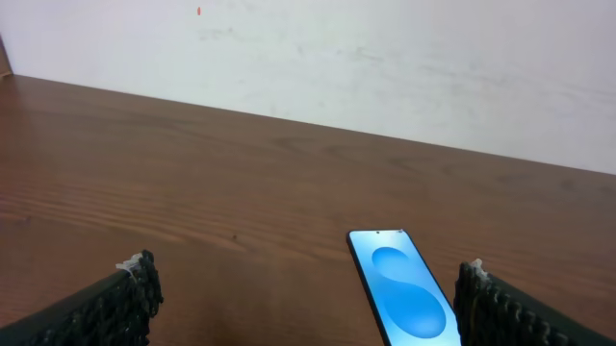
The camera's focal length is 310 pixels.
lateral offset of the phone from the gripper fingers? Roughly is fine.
Right: 9 centimetres
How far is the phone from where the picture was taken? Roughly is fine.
Approximately 28 centimetres
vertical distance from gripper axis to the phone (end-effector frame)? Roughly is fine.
Down: 16 centimetres
